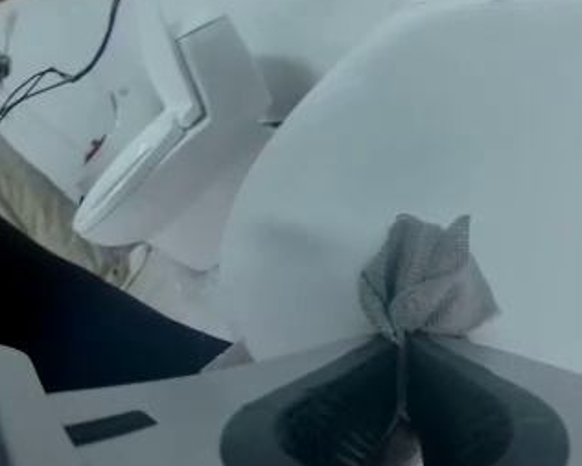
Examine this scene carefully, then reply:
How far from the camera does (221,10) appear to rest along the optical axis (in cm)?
95.5

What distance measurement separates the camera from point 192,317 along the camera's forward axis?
1.016 meters

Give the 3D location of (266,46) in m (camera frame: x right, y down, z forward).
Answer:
(-0.142, -0.706, 0.988)

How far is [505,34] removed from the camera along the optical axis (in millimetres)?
201

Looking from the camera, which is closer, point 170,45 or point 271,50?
point 170,45

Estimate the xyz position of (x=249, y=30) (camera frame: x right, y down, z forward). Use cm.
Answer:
(-21.5, -76.3, 96.8)

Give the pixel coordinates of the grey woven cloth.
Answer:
(422, 269)

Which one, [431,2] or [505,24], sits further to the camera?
[431,2]

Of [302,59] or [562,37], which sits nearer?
[562,37]

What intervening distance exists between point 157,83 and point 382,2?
0.814m

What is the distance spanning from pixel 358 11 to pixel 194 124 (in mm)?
586

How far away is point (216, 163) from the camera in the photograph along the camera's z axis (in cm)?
91.3

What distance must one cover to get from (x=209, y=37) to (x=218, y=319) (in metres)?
0.834

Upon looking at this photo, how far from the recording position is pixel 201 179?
0.912 m

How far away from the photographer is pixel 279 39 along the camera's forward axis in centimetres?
92.2

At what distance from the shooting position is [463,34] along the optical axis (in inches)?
9.49

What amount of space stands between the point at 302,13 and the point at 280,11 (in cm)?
9.6

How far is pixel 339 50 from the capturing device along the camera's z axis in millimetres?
808
